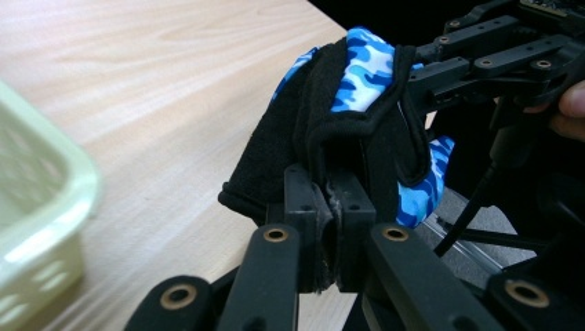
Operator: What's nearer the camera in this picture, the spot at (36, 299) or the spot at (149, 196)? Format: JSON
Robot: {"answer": "spot at (36, 299)"}
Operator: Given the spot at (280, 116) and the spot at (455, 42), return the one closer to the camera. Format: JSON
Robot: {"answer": "spot at (280, 116)"}
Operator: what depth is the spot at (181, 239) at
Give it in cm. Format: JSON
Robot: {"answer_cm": 17.1}
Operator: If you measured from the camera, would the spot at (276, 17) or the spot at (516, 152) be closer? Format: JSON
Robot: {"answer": "spot at (516, 152)"}
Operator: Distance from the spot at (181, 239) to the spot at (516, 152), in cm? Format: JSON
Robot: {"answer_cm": 22.6}
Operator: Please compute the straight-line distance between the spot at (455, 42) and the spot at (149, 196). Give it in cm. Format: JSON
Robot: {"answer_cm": 19.6}
